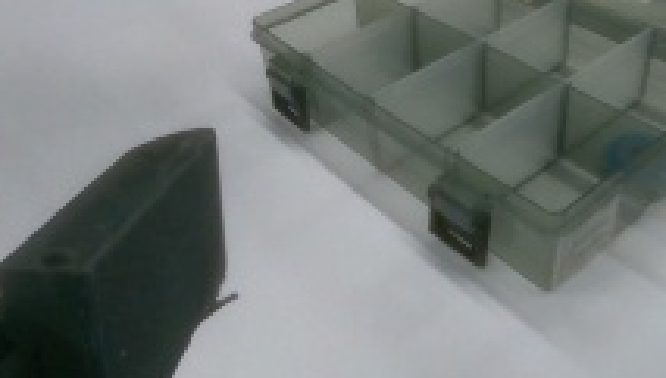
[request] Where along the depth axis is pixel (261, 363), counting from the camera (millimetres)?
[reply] 239 mm
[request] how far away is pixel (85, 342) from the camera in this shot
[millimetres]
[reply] 66 mm
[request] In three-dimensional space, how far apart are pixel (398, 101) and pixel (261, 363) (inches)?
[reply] 4.6 in
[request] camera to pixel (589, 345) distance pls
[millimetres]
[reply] 226 mm
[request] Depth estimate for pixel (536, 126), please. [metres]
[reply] 0.269 m
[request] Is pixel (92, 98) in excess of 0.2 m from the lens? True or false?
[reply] True
